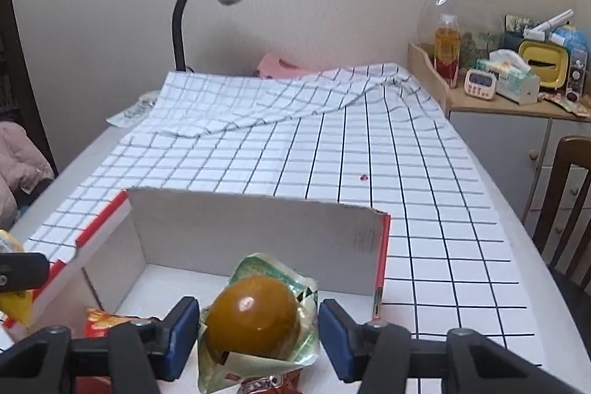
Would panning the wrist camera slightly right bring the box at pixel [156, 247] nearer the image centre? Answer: no
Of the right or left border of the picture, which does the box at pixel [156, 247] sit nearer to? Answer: left
